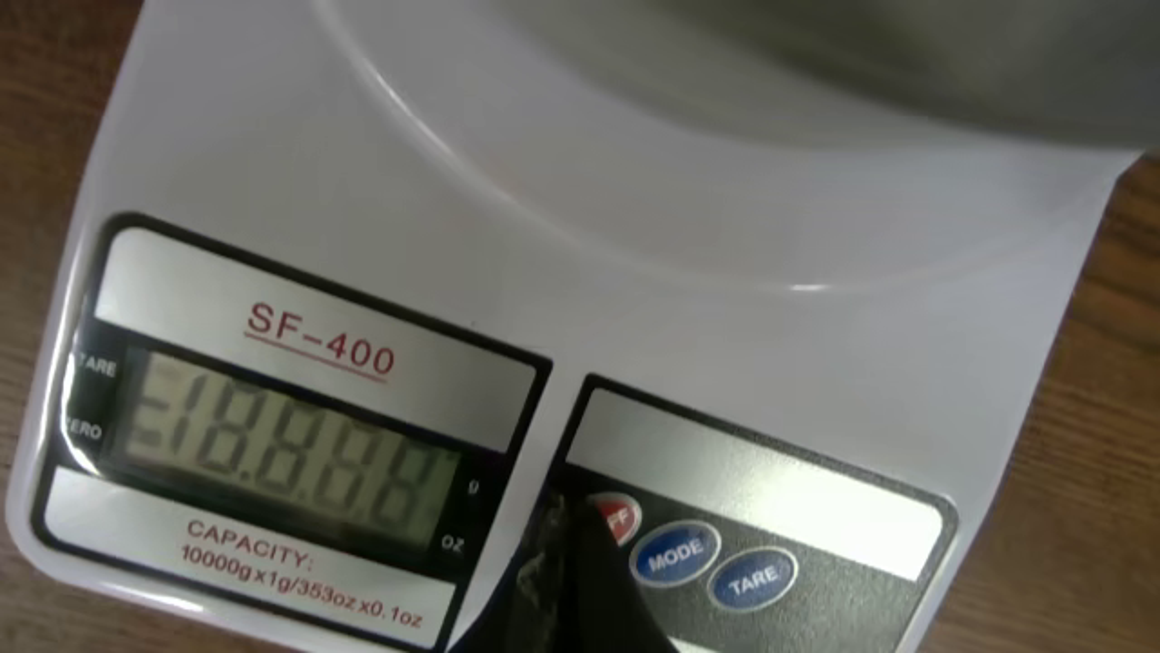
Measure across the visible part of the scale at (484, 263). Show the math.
Actual size ≈ 15.4 cm
Opposite edges: (75, 214), (1002, 476)
Size in the image = √((1002 - 75)² + (476 - 214)²) = 963 px
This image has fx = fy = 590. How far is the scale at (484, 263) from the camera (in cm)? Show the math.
Distance from the camera = focal length · actual size / size in the image = 590 · 15.4 / 963 = 9.4 cm
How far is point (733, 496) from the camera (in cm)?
9.8
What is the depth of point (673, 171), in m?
0.091
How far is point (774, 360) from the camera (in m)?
0.095
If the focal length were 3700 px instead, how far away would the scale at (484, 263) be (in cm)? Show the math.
Distance from the camera = focal length · actual size / size in the image = 3700 · 15.4 / 963 = 59.2 cm
